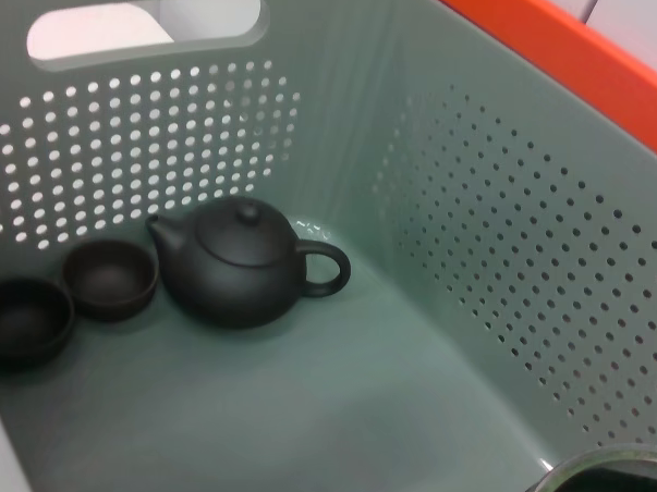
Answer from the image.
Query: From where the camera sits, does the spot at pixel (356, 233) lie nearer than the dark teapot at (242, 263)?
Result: no
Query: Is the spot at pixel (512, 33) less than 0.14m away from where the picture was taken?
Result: no
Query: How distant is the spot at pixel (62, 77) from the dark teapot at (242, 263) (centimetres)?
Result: 11.9cm
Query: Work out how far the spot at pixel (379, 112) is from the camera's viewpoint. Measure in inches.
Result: 15.0in
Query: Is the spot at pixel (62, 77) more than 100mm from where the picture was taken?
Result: yes
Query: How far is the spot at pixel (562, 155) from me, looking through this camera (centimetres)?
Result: 29.7cm
